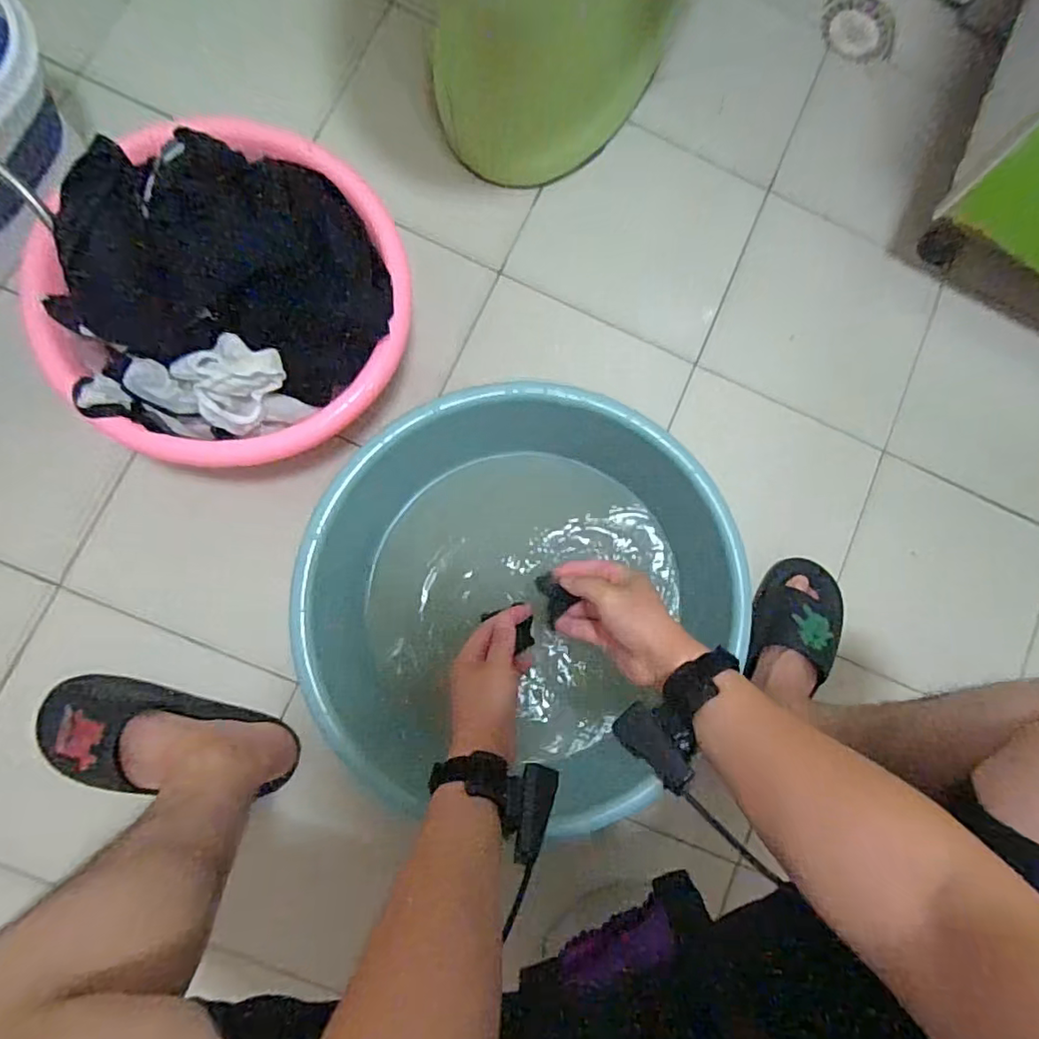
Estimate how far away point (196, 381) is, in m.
0.563
